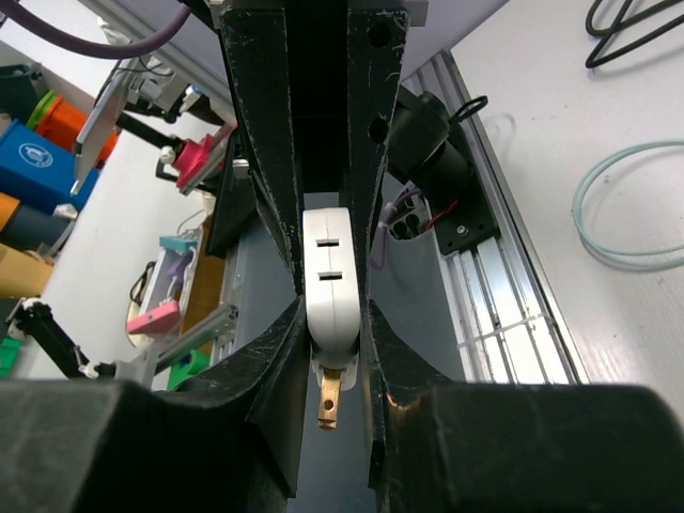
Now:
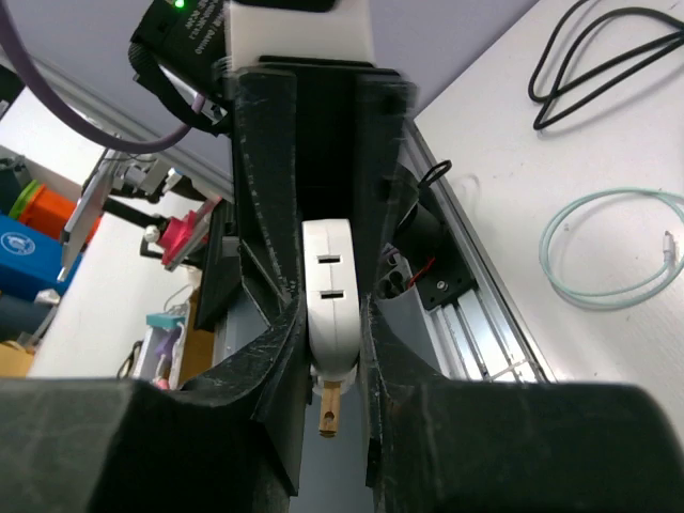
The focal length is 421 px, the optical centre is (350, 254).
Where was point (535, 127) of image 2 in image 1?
[588, 65]
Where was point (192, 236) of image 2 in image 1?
[208, 161]
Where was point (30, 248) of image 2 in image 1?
[48, 161]
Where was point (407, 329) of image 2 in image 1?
[420, 272]
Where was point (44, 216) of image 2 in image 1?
[61, 129]
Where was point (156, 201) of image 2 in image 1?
[173, 121]
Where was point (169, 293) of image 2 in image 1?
[183, 217]
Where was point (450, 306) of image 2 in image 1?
[468, 252]
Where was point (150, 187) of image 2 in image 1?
[165, 104]
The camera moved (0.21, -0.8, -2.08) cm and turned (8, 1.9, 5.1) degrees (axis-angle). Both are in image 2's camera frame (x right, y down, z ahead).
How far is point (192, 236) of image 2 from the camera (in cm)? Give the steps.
In image 1: (208, 161)
Lens distortion: small
With the camera's turn undone = (208, 161) rotated by (-8, -1.9, -5.1) degrees = (190, 234)
Parallax in x = 190 - 192 = -2 px, too small to triangulate
Depth: about 133.5 cm
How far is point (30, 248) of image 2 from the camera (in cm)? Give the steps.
In image 1: (48, 161)
Lens distortion: small
With the camera's turn undone = (48, 161) rotated by (-8, -1.9, -5.1) degrees = (27, 247)
Parallax in x = 27 - 30 = -3 px, too small to triangulate
Depth: about 228.1 cm
